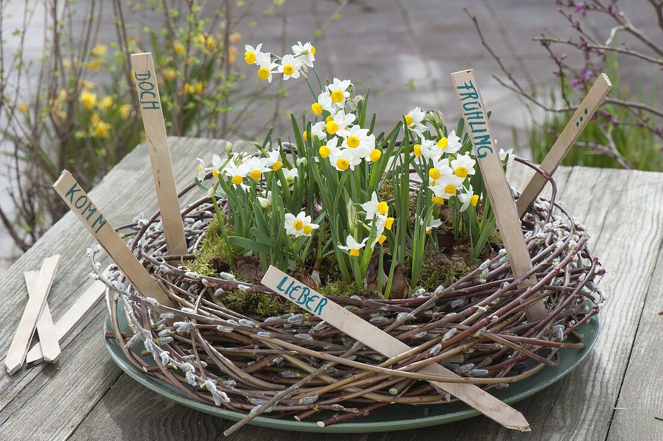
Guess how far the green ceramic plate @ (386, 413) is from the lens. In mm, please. 879 mm
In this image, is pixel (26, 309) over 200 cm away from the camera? nope
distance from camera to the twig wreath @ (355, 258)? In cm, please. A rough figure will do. 90 cm
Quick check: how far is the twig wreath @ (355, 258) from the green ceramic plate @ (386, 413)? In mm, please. 131 mm
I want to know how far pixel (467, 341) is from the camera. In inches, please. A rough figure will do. 34 in
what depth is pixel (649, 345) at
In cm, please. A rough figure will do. 102 cm
